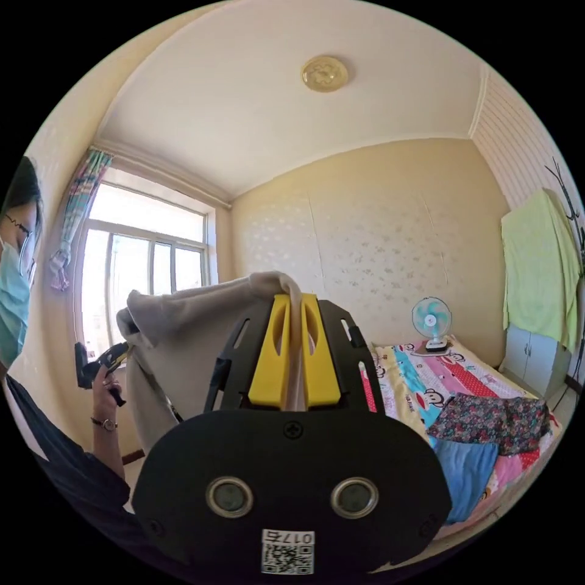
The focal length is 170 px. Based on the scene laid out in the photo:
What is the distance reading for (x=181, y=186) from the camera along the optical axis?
1757 mm

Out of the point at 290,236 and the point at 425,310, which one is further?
the point at 290,236

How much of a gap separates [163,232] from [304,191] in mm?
2002

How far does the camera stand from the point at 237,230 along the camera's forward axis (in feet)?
8.310

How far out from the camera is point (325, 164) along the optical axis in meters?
1.883

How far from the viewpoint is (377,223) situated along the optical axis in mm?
1710

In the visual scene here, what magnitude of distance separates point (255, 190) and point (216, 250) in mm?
1132

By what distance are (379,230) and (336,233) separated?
511 millimetres

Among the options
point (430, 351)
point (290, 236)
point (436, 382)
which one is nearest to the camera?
point (436, 382)

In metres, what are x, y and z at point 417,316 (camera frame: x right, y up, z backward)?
(1.254, -0.180, -1.443)

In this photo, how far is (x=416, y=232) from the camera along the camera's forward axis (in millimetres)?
1532

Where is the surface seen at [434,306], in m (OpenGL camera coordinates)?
(1.361, -0.073, -1.304)

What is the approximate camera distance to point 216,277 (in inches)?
92.60

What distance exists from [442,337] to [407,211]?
142.8 cm

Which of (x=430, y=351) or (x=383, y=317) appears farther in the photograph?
(x=383, y=317)

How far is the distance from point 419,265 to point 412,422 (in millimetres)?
1562

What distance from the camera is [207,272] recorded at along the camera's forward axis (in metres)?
2.396

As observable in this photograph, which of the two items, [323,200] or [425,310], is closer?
[425,310]

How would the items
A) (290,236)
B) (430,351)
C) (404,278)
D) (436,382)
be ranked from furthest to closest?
(290,236)
(404,278)
(430,351)
(436,382)

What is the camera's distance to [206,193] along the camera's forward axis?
6.961 feet

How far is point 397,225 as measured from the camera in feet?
5.301

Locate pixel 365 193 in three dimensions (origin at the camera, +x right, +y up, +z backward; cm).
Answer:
(88.0, 126.2, -172.2)

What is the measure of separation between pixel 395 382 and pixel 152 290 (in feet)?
8.402
